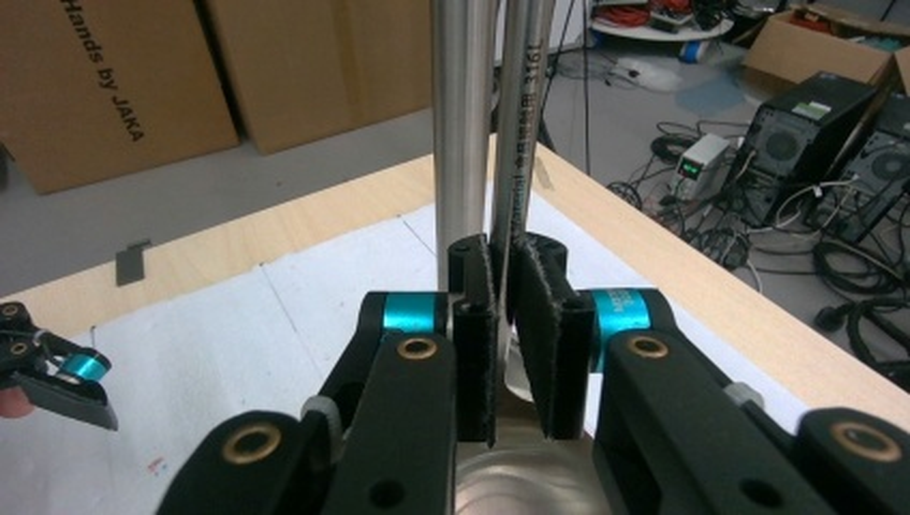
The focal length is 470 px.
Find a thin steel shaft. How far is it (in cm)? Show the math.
Location: (453, 129)
Endpoints: (434, 144), (488, 144)
Span in pixels = 488 − 434 = 54 px
Actual span ≈ 2.0 cm
Depth = focal length × actual span ÷ span in pixels = 470 × 2.0 ÷ 54 = 17.4 cm
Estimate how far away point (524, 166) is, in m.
0.097
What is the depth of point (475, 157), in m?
0.178
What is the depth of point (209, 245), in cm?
42.1
